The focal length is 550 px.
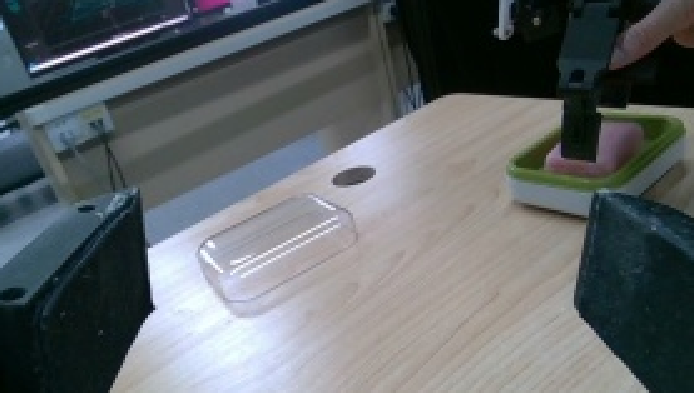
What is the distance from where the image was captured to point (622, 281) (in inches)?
3.55

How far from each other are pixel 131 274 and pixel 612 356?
289mm

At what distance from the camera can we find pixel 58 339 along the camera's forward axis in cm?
6.8

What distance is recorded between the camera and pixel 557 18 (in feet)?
1.281

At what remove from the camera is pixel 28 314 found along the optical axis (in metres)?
0.062

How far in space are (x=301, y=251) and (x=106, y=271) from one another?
39.3 centimetres

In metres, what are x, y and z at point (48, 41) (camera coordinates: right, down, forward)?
(-0.627, -0.326, 1.102)

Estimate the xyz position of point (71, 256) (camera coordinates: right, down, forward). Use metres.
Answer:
(-0.039, 0.009, 0.074)

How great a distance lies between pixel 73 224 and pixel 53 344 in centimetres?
2.3

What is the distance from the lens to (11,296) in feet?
0.215

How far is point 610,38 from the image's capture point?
1.155 feet

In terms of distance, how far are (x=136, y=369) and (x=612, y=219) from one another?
379 mm

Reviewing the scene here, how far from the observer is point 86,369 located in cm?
7.5

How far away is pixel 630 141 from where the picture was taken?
0.436 m

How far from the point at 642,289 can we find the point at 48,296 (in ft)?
0.280

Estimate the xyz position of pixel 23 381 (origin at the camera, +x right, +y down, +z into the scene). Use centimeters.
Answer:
(-4.0, 2.3, 6.4)

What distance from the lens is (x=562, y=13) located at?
389 mm
